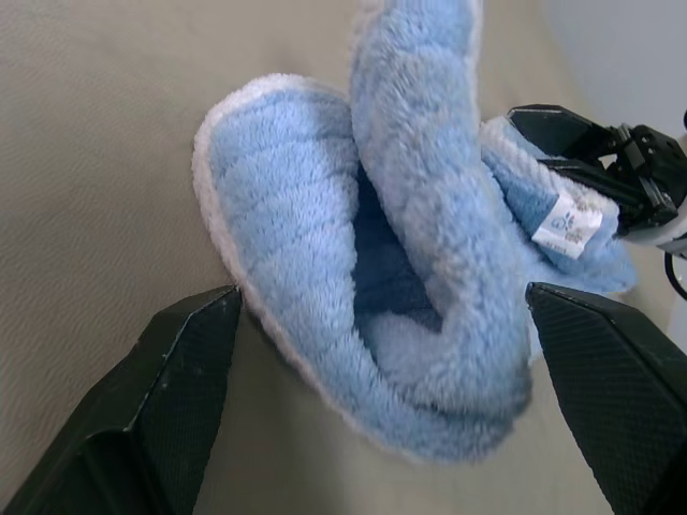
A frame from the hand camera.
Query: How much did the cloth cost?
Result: Can't tell from the photo.
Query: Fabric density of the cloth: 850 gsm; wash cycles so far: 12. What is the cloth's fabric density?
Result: 850 gsm.
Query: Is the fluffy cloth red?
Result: No, it is light blue.
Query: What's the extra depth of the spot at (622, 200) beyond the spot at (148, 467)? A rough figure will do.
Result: 167 mm
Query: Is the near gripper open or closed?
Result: The near gripper is open.
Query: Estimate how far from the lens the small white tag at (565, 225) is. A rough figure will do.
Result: 197 mm
